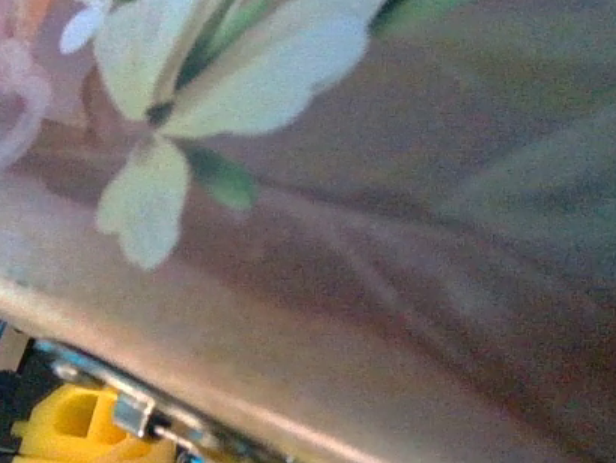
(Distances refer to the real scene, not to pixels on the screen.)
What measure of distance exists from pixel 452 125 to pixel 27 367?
0.13 meters

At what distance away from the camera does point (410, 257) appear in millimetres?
63

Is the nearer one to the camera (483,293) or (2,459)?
(483,293)

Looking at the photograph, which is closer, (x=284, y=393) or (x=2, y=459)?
(x=284, y=393)

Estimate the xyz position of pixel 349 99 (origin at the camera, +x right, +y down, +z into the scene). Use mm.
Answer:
(5, -16, 72)

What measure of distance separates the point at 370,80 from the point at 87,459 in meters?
0.11

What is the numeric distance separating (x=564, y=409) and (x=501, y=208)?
2.1cm

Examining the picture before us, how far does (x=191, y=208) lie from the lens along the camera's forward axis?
0.07 m

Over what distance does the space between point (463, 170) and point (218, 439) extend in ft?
0.14

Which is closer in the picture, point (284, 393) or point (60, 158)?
point (284, 393)

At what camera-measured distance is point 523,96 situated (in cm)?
6.6

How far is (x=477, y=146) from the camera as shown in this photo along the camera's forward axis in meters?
0.07

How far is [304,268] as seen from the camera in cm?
6.6

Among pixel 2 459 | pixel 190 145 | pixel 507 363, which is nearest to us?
pixel 507 363

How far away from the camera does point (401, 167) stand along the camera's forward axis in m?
0.07

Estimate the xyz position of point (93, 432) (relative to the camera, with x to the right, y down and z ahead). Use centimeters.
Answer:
(-4.9, 4.6, 13.1)

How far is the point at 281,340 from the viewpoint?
65mm

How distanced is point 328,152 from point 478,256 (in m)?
0.02

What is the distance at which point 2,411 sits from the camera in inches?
5.43

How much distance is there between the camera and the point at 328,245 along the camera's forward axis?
0.07 metres

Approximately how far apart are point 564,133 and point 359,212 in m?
0.02

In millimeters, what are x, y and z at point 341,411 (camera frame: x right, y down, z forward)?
(3, 19, 61)

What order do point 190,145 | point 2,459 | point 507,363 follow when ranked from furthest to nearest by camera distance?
point 2,459
point 190,145
point 507,363
